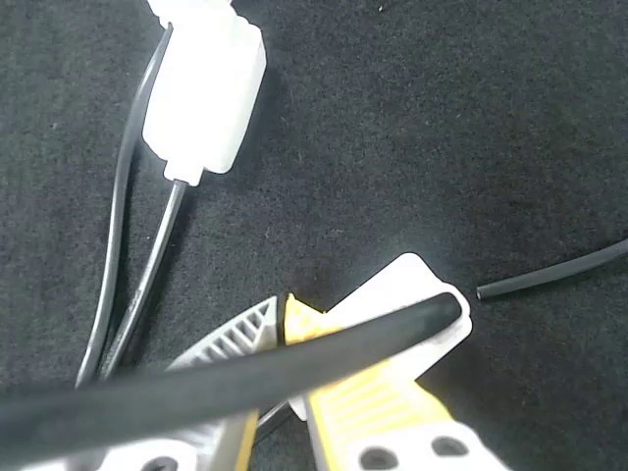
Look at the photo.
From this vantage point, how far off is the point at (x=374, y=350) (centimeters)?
~10.0cm.
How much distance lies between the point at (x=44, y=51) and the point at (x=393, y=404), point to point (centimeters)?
~17.0cm.
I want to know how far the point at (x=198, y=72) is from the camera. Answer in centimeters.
~14.0cm.
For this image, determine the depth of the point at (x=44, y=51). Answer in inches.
~6.4in.
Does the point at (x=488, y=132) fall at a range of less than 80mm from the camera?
Nope.
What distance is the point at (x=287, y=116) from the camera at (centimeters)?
~16.0cm.
